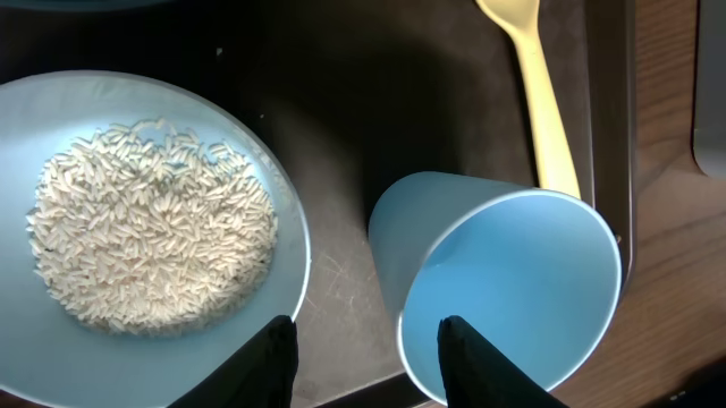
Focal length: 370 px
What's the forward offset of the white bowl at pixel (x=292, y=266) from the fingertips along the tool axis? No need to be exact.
About 5 centimetres, forward only.

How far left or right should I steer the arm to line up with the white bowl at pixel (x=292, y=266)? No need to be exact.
Just about 3 centimetres left.

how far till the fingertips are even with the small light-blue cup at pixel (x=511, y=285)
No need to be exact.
Still 6 centimetres.

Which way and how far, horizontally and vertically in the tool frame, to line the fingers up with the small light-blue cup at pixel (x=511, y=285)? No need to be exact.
Move the gripper 6 centimetres right and 3 centimetres down.

